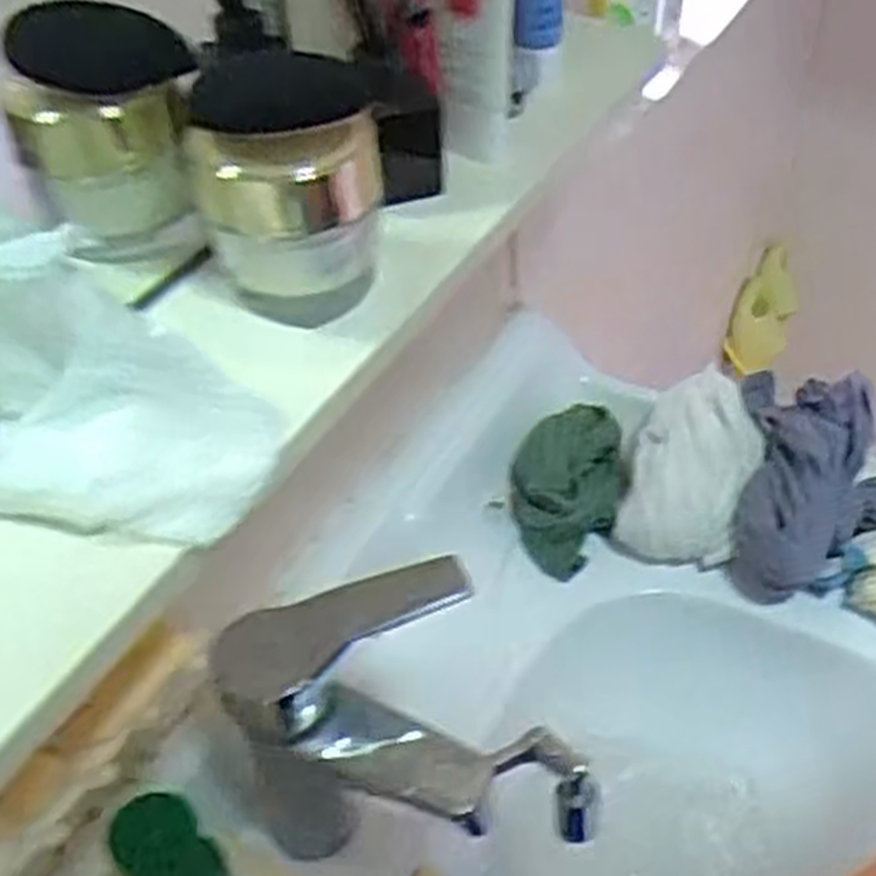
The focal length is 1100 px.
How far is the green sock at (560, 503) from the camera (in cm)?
79.6
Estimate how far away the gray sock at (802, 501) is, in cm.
77.3
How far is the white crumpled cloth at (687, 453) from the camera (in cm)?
78.3
